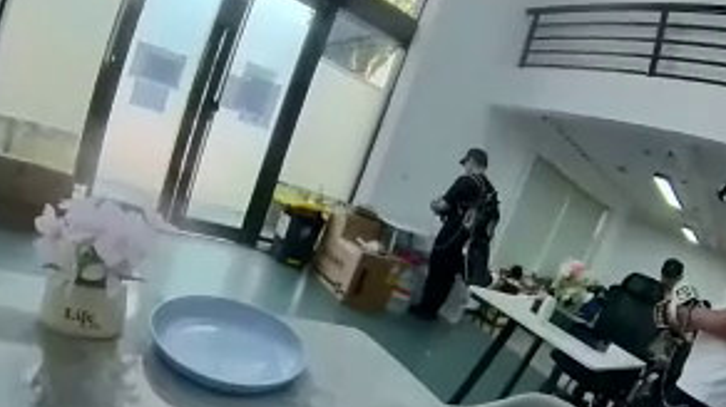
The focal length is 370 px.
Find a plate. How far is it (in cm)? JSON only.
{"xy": [220, 343], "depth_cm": 58.0}
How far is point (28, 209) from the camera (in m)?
2.198
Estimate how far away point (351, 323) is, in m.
2.731
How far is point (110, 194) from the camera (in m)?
2.887
